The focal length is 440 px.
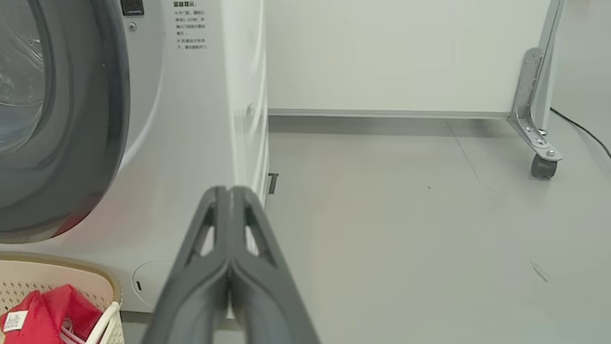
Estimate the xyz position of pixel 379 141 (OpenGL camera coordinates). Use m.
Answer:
(0.176, 0.076, -1.152)

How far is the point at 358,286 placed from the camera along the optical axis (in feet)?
2.386

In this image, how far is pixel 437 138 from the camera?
117.8 cm

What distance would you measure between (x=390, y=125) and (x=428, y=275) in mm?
554

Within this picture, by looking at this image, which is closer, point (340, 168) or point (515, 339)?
point (515, 339)

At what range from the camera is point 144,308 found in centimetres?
59.4

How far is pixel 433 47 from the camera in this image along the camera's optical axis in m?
1.026

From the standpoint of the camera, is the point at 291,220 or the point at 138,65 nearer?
the point at 138,65

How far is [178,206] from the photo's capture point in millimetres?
500

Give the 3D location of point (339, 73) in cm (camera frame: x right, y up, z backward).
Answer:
(7.2, 22.7, -105.5)

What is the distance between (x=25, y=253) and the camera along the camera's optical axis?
1.752ft

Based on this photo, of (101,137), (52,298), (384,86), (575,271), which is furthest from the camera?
(384,86)

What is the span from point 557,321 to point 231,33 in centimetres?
62.0

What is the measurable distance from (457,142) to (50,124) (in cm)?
99.2

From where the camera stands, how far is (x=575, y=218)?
3.025 ft

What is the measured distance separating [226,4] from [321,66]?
0.667m

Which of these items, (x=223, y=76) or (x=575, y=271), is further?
(x=575, y=271)

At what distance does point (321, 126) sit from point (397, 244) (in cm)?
47.8

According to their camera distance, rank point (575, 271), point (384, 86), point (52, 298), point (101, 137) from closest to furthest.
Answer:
point (101, 137) → point (52, 298) → point (575, 271) → point (384, 86)

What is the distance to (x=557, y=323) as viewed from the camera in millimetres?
696

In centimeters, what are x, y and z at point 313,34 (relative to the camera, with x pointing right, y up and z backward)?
(1.3, 30.4, -100.1)

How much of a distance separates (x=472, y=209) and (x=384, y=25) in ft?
1.375

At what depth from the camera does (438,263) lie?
78.7 centimetres
